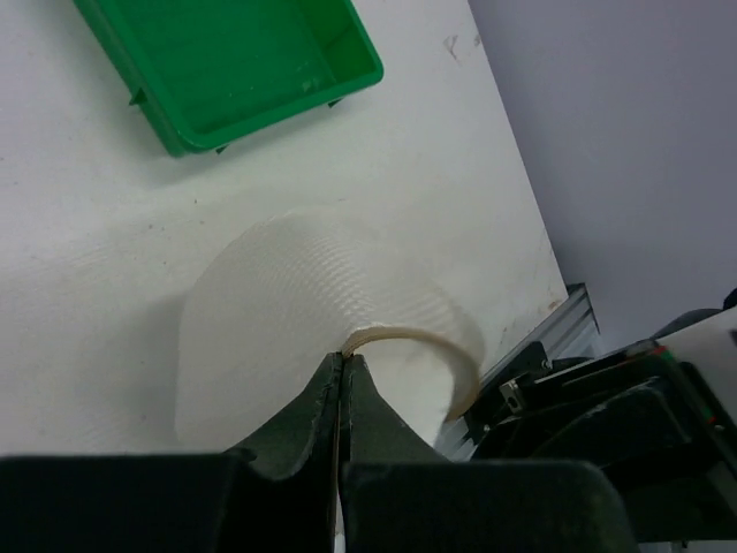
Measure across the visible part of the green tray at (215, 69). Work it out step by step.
Physical span ≈ 24.2 cm
Edges: (122, 77), (381, 77)
Span in the image = 381 - 122 = 259 px
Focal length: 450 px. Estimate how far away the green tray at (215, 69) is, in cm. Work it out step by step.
Distance from the camera = focal length × physical span / span in the image = 450 × 24.2 / 259 = 42.0 cm
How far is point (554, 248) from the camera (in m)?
0.816
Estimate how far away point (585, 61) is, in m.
0.681
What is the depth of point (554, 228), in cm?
80.2
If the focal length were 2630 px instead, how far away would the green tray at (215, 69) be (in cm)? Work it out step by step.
Distance from the camera = focal length × physical span / span in the image = 2630 × 24.2 / 259 = 245.7 cm
